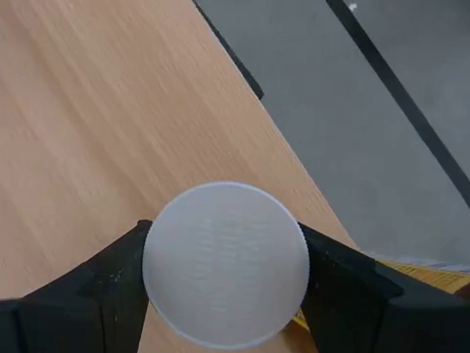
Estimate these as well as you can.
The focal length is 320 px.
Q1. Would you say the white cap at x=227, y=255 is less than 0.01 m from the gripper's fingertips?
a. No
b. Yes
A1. a

